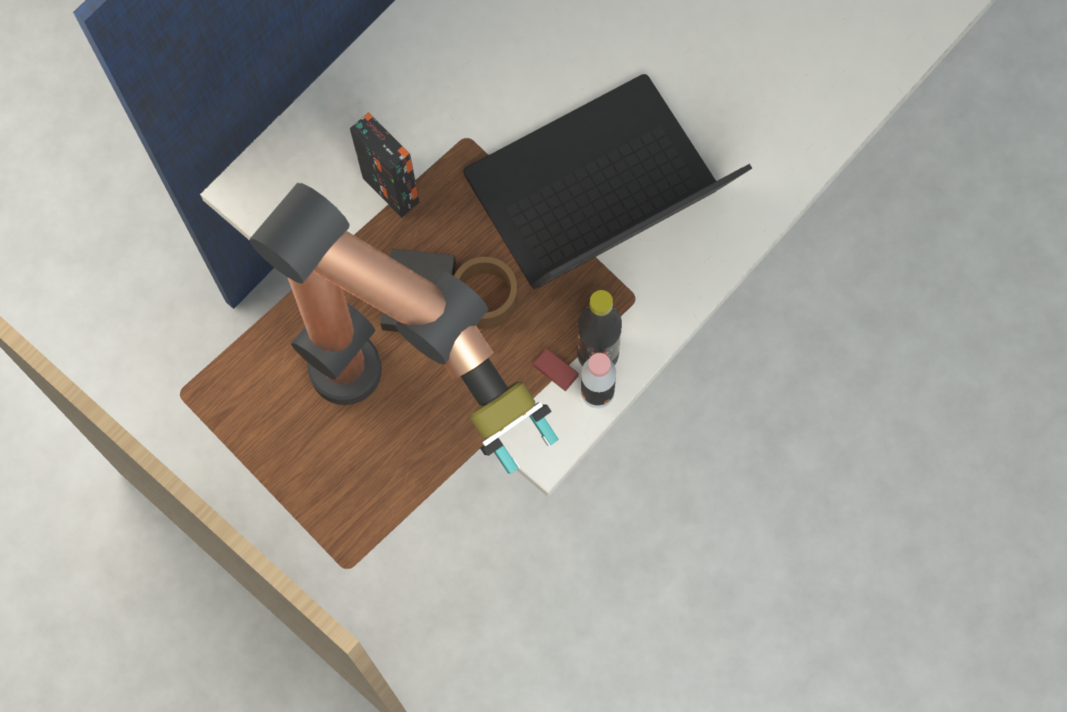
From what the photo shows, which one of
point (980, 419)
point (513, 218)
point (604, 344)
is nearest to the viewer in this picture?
point (604, 344)

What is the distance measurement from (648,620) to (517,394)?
1037 mm

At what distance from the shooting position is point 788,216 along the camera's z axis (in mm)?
2752

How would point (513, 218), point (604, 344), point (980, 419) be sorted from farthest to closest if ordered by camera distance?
1. point (980, 419)
2. point (513, 218)
3. point (604, 344)

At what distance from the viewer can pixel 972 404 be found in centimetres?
334.0

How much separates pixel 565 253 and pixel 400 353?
280 millimetres

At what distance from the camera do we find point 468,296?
2.274 metres

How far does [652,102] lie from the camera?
9.171 feet

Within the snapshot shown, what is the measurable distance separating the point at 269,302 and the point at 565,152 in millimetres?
855

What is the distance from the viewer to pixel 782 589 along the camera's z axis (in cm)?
324.6

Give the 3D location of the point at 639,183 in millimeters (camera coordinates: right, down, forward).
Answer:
(156, -253, 2757)

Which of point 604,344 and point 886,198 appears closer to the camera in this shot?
point 604,344

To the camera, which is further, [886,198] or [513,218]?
[886,198]

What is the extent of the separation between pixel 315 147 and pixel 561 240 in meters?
0.397

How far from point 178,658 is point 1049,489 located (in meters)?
1.542

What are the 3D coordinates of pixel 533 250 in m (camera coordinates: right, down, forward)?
(-0.001, -0.153, 2.728)

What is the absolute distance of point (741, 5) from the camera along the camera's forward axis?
2855 mm

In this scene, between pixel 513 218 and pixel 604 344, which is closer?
pixel 604 344

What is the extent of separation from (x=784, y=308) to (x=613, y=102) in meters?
0.748

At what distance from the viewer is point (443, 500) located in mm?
3302

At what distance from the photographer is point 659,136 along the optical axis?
277.8 centimetres

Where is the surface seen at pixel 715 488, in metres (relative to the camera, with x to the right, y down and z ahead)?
(0.320, 0.232, 3.301)

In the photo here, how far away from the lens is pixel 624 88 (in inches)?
110.35
